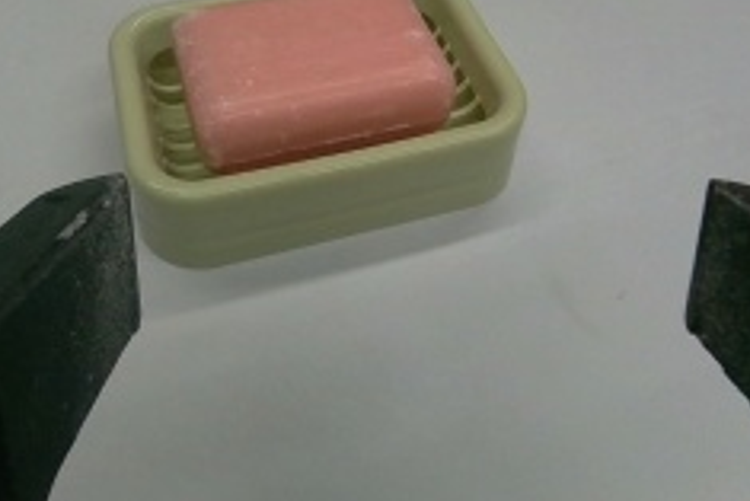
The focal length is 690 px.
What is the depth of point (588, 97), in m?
0.260
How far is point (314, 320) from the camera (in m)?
0.199
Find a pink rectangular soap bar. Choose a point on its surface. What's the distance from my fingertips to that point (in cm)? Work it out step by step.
Where the fingertips would meet: pixel (407, 212), depth ≈ 11.2 cm
Pink rectangular soap bar: pixel (314, 71), depth ≈ 19.6 cm
Forward = object depth − fingertip depth = 19.6 − 11.2 = 8.4 cm
Right of the fingertips ≈ -1.8 cm
Down from the fingertips ≈ -3.5 cm
Total distance = √(forward² + right² + down²) = √(8.4² + (-1.8)² + (-3.5)²) = 9.3 cm
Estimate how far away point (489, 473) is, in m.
0.176
